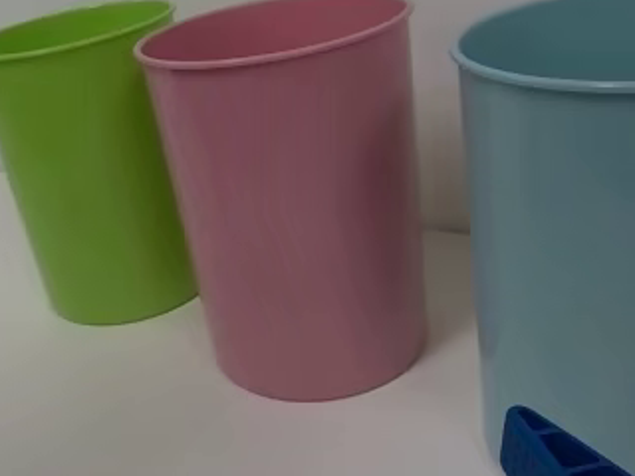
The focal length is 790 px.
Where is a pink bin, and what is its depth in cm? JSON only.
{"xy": [300, 195], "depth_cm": 42.4}
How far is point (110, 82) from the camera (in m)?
0.534
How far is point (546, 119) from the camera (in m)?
0.290
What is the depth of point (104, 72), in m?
0.530
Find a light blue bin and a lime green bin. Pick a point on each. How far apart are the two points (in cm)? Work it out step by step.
Light blue bin: at (588, 211), depth ≈ 29.6 cm
Lime green bin: at (96, 157), depth ≈ 55.3 cm
Offset across the image ≈ 22.7 cm
Depth offset = 55.3 - 29.6 = 25.7 cm
Total distance = √(offset across the image² + depth offset²) = √(22.7² + 25.7²) = 34.3 cm
